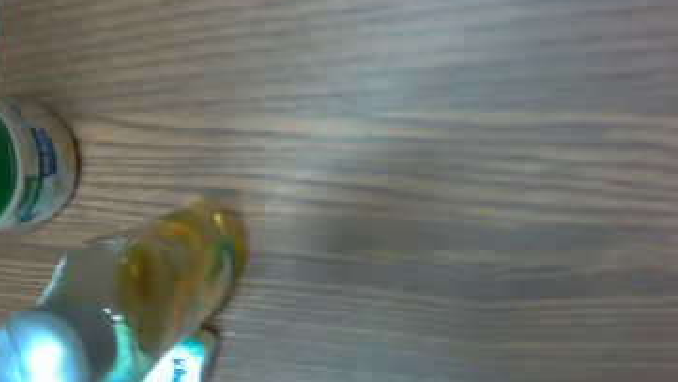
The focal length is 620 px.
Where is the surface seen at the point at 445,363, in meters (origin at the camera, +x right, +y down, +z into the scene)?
(0.053, 0.087, 0.315)

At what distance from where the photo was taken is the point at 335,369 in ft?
1.049

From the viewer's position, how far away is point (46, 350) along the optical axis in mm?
156

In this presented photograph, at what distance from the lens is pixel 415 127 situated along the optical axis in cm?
30.8

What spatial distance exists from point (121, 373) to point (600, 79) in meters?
0.244

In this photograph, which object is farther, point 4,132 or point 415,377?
point 415,377

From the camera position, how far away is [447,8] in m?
0.304

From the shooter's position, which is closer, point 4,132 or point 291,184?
point 4,132

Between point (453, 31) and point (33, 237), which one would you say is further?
point (33, 237)

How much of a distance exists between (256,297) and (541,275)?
0.140 metres

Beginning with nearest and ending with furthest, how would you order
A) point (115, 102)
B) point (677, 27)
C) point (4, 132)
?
point (4, 132)
point (677, 27)
point (115, 102)

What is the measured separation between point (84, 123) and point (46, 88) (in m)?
0.029

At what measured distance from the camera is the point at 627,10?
29.8 centimetres

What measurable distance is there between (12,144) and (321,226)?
0.497 ft

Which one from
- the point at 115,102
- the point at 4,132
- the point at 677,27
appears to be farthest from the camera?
the point at 115,102

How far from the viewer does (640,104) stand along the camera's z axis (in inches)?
11.80

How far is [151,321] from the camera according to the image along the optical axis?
197 millimetres

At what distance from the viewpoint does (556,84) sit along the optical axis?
302 millimetres

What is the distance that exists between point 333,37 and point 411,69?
0.041 m

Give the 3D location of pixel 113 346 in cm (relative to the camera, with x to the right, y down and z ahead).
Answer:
(-6.6, 4.6, 17.4)

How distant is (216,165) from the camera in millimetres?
317

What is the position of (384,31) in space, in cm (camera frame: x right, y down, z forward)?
(2.1, -7.6, 30.6)

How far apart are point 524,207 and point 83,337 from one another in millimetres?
216
